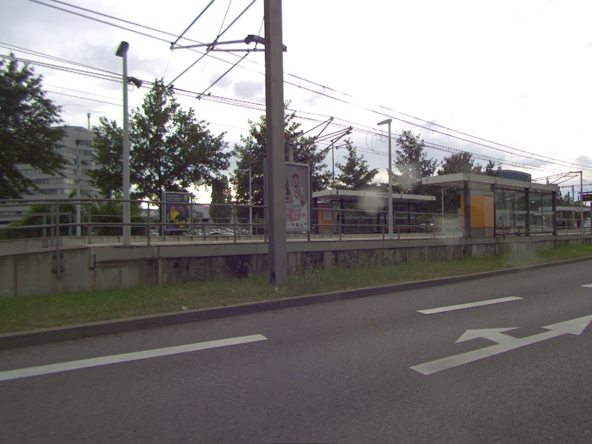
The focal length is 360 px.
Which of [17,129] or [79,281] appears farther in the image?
[17,129]

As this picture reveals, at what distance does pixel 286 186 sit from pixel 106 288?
5.00 m

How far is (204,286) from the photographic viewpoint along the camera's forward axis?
276 inches

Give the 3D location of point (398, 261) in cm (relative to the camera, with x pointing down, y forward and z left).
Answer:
(121, 1156, -329)

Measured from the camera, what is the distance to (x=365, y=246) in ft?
38.0

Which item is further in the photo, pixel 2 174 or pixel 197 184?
pixel 197 184

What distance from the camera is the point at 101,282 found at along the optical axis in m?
7.05

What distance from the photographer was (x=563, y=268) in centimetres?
1209

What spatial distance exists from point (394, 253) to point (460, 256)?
10.2ft

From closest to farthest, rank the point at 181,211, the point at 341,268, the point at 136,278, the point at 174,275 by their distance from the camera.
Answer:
the point at 136,278 < the point at 174,275 < the point at 341,268 < the point at 181,211

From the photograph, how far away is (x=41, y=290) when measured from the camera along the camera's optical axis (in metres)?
6.36

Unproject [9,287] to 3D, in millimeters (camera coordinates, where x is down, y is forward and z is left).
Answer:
(1061, 6224, 4814)

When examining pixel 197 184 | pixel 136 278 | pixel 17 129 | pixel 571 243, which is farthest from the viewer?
pixel 197 184

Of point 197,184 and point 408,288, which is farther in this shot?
point 197,184

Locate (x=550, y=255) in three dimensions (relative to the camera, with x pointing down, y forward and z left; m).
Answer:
(1.38, 15.37, -10.91)

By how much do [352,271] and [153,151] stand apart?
2397 cm

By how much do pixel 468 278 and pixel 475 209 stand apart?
697 centimetres

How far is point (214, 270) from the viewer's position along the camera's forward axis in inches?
339

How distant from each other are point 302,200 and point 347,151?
36.7 m

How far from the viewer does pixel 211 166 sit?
3148cm

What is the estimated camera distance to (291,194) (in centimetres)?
1010

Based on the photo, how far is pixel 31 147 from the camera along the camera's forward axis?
79.6 feet

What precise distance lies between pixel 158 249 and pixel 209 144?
22420mm
